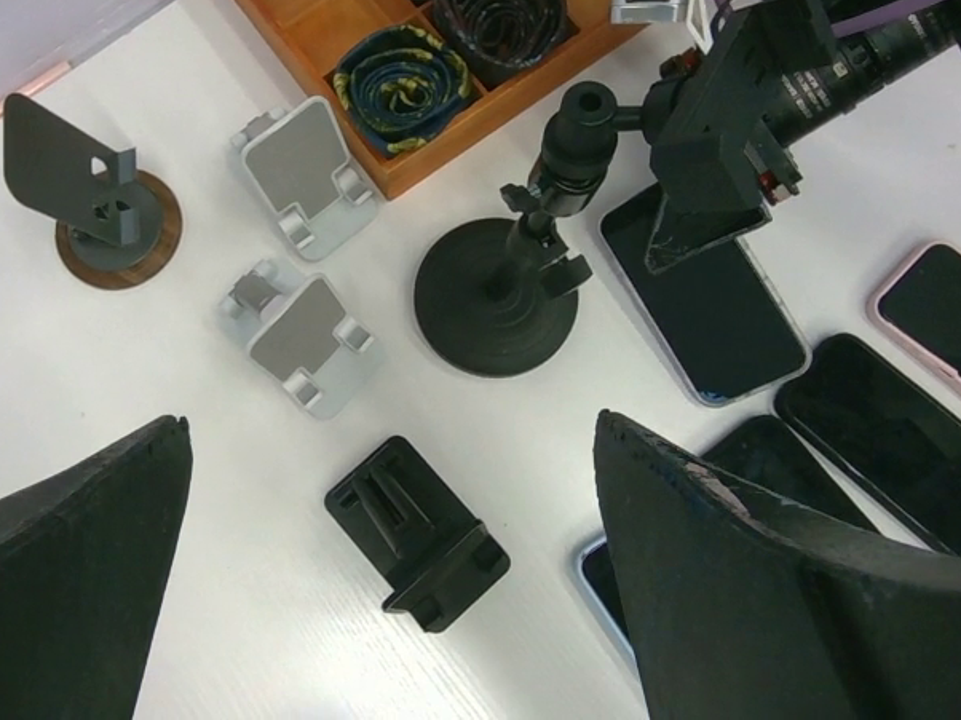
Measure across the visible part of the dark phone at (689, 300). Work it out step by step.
True span: about 7.7 cm
Edge pixels: (655, 323), (749, 262)
Span in pixels = sqrt((749 - 655)^2 + (323 - 262)^2) = 112 px
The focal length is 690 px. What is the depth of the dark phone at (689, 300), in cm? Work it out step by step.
Distance = focal length * true span / span in pixels = 690 * 7.7 / 112 = 47.4 cm
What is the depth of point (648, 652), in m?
0.115
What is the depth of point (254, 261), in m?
0.500
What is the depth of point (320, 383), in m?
0.469
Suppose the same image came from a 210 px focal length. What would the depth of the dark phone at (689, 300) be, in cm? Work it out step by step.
Distance = focal length * true span / span in pixels = 210 * 7.7 / 112 = 14.4 cm
